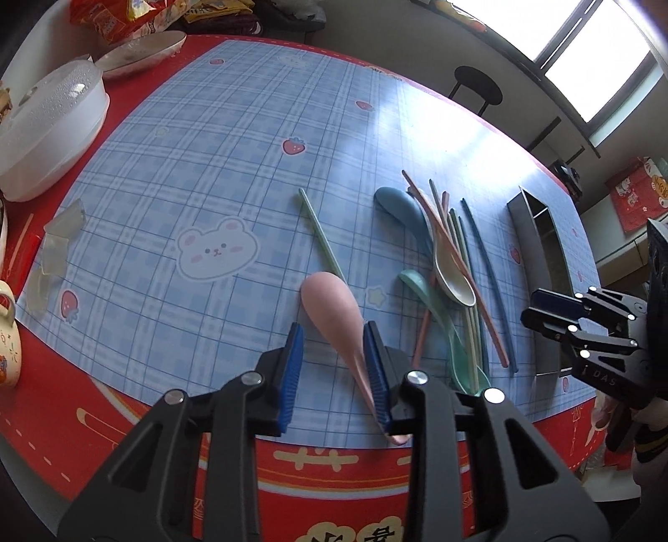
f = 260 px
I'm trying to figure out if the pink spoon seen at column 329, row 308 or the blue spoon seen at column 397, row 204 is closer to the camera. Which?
pink spoon
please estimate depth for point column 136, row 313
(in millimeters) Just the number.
152
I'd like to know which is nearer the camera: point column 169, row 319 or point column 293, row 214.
point column 169, row 319
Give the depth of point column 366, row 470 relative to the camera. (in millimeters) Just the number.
154
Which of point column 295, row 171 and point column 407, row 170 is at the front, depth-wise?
point column 295, row 171
